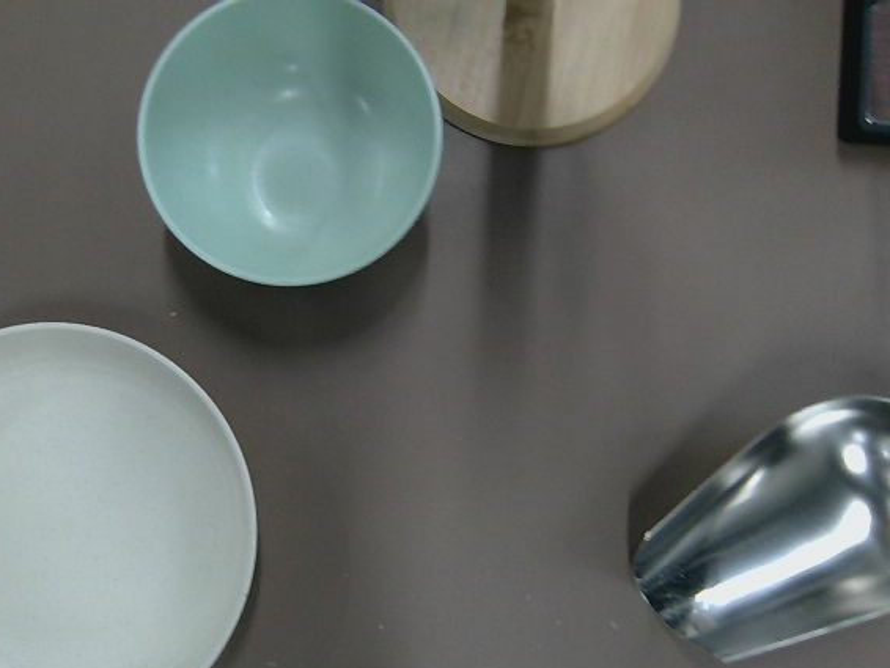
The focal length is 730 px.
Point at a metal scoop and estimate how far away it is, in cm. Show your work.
Pixel: (780, 536)
Edges: (750, 442), (797, 642)
Size in the image = √((797 - 750)² + (642 - 442)²) = 205 px
Real size ≈ 9.6 cm
Distance from the camera = focal length × real size / size in the image = 730 × 9.6 / 205 = 34.2 cm
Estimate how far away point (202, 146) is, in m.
0.352
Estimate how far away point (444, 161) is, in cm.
37.5
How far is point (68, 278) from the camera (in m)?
0.379
